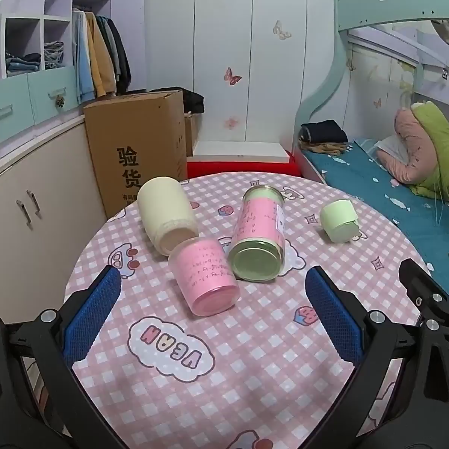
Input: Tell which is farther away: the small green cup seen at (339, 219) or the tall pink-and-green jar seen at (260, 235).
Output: The small green cup is the farther one.
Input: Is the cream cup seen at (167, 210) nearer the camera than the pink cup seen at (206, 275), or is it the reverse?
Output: The pink cup is nearer.
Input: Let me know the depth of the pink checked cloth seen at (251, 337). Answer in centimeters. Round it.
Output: 21 cm from the camera.
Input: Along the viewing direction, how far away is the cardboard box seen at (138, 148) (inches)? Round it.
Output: 40 in, roughly.
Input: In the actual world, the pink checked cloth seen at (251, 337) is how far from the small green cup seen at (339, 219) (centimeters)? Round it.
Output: ~21 cm
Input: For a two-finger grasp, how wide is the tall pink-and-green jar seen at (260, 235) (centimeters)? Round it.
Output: Close to 6 cm.
